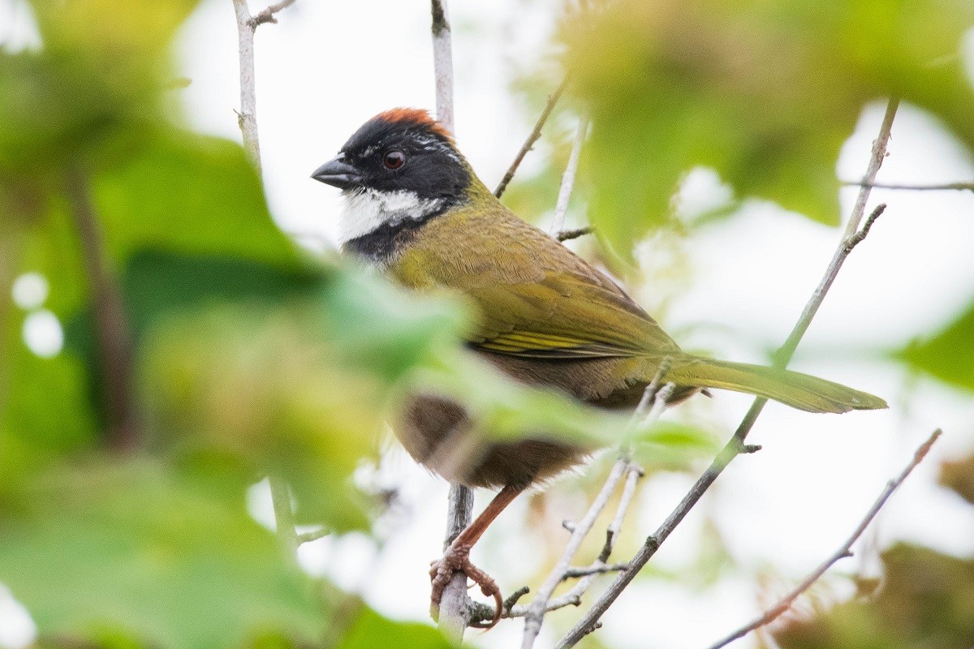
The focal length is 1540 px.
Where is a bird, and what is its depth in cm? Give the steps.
Position in the image: (515, 318)
Edge pixels: (335, 159), (842, 411)
Size in pixels = sqrt((842 - 335)^2 + (411 - 159)^2) = 566 px
Real size ≈ 16.5 cm
Depth = focal length * real size / size in pixels = 1540 * 16.5 / 566 = 44.9 cm
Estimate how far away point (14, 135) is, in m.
0.198
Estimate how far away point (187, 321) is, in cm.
20.1
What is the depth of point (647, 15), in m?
0.214
